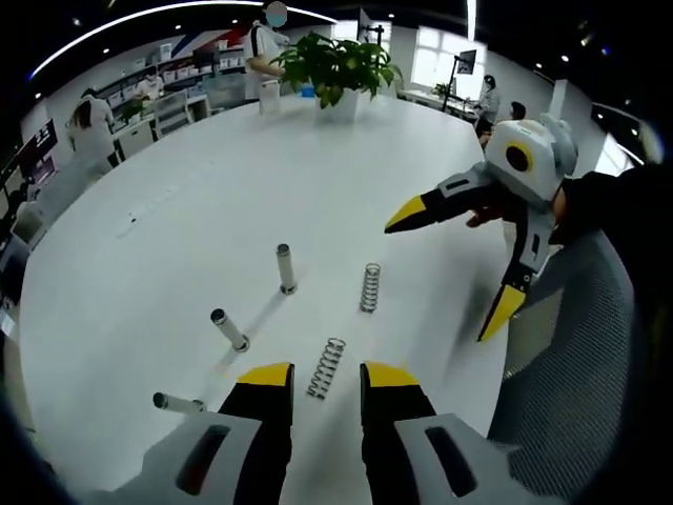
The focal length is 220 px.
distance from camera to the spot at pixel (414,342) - 18.8 centimeters
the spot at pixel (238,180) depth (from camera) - 35.7 centimeters
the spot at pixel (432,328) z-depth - 19.7 centimeters
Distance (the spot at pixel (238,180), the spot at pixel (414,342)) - 37.1 centimeters
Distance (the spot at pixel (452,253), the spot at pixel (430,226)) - 5.3 centimeters
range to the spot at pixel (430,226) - 29.8 centimeters
